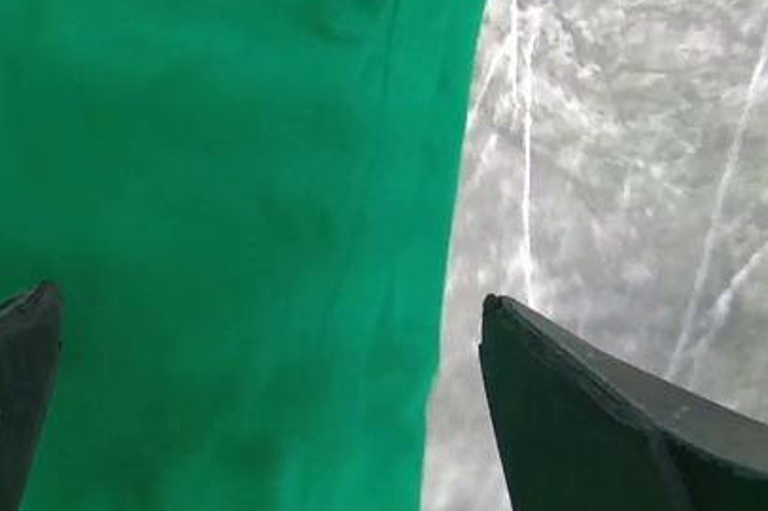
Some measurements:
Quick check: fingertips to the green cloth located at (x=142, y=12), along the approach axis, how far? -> Only counting the approach direction, the green cloth located at (x=142, y=12) is forward of the fingertip plane by 0.091 m.
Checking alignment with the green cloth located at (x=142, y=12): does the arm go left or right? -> To center on the green cloth located at (x=142, y=12), the arm must translate left.
